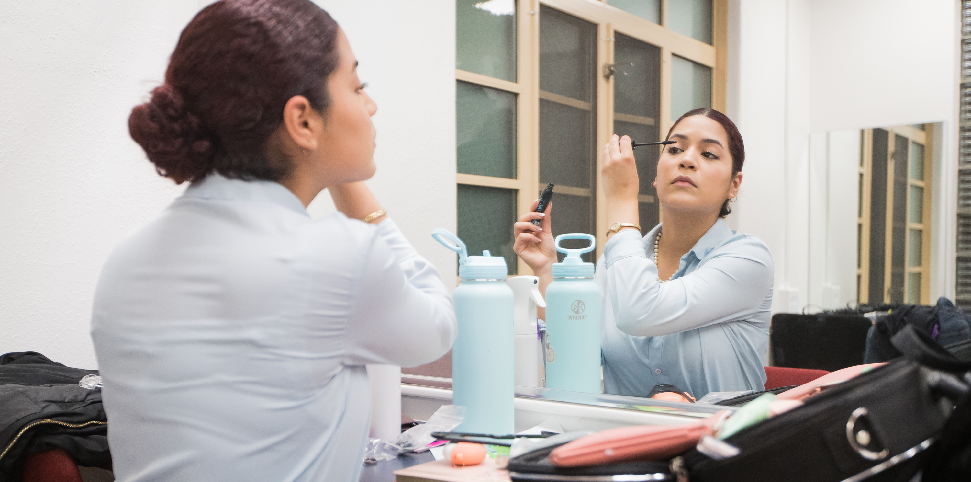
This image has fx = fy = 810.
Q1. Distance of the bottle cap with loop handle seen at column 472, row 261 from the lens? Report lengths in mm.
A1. 1196 mm

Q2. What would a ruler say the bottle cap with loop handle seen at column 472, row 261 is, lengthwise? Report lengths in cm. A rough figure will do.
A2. 13 cm

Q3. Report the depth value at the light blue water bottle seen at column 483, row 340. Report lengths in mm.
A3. 1176 mm

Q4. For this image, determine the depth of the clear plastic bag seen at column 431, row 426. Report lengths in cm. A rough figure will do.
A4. 122 cm

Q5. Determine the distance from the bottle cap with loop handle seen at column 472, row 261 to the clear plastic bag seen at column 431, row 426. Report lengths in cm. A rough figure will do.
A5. 26 cm

